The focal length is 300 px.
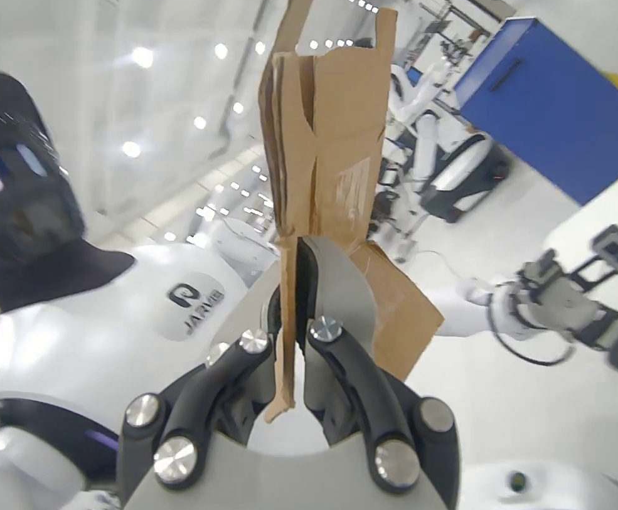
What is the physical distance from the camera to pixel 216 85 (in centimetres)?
576.8

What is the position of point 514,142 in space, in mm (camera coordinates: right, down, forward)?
(862, -473, 1318)

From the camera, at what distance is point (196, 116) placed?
5838 millimetres

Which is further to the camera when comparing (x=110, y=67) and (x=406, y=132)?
(x=110, y=67)

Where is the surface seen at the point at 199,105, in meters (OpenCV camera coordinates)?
(-2.079, -2.941, 5.739)

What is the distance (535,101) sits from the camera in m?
1.22

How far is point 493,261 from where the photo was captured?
1.93 metres

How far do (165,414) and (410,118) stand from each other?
2.60 m

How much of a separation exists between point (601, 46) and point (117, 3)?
17.745 feet

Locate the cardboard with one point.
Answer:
(339,147)

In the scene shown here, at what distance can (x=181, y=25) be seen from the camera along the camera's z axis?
4637mm

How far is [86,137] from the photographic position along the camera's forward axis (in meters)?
4.34

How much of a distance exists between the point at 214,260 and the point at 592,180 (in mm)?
1646

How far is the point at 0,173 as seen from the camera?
0.28 meters

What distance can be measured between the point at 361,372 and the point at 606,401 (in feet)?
4.45

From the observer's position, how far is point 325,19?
5.96m

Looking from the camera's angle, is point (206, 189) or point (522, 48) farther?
point (206, 189)

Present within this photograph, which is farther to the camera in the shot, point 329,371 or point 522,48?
point 522,48
